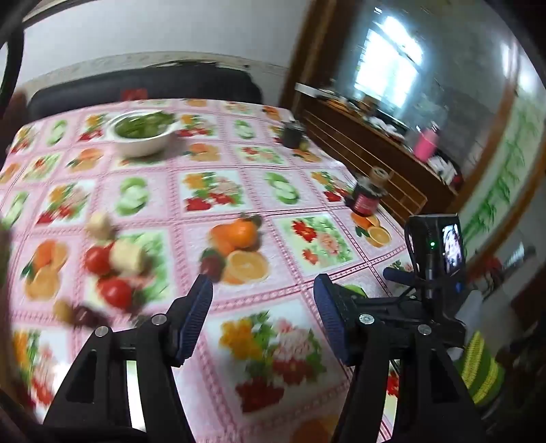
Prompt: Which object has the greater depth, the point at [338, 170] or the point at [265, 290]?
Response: The point at [338, 170].

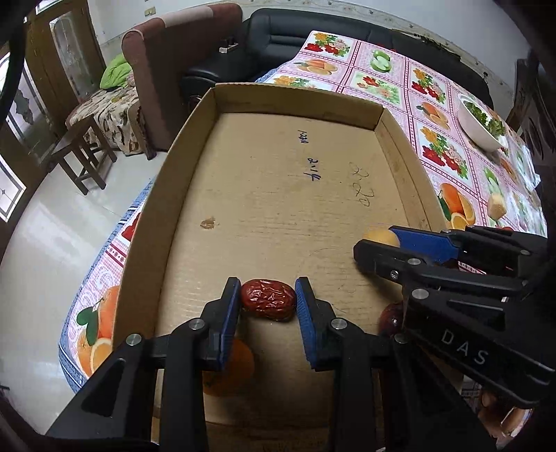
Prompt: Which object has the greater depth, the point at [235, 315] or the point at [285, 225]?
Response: The point at [285, 225].

